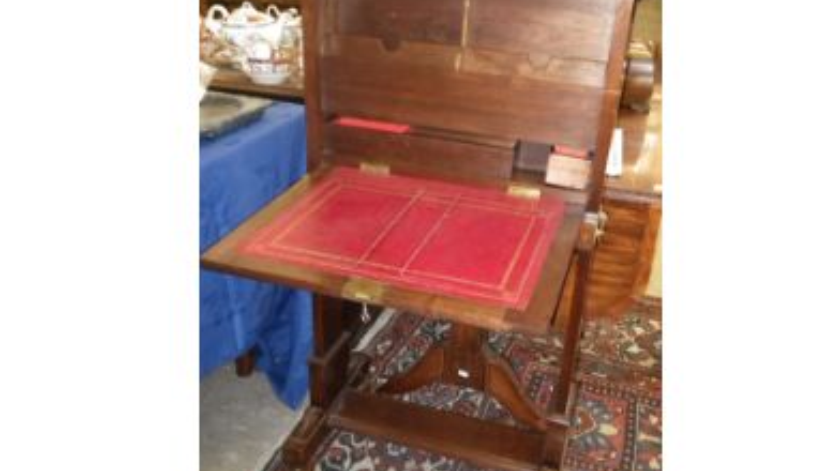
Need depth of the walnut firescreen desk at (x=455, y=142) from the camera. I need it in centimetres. 177
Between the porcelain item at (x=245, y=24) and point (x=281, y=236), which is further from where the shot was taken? porcelain item at (x=245, y=24)
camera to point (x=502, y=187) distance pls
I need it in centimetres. 174
